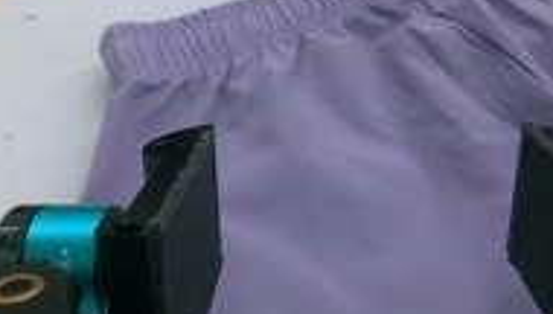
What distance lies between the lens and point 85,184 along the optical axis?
0.23 m

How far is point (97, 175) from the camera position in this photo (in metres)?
0.23

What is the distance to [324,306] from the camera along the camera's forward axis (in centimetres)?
19.9

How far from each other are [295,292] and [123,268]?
0.13 meters

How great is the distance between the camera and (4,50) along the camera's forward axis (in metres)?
0.29

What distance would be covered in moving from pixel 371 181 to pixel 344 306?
0.169 feet

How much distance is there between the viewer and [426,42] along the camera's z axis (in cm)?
27.7

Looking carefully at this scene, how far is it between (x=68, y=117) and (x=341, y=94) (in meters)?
0.11

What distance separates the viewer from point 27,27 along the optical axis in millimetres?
299

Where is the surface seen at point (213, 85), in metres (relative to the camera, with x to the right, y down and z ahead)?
(-0.026, -0.029, 0.265)

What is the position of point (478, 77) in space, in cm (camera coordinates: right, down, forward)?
(8.6, -3.4, 26.4)

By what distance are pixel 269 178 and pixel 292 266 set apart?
38 mm

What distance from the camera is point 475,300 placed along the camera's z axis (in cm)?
19.9

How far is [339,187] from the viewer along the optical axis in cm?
22.9

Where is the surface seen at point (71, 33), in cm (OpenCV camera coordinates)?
(-9.4, -5.7, 29.6)

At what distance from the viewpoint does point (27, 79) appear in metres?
0.27

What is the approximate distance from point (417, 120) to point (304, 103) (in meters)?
0.05

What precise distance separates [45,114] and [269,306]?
0.13 metres
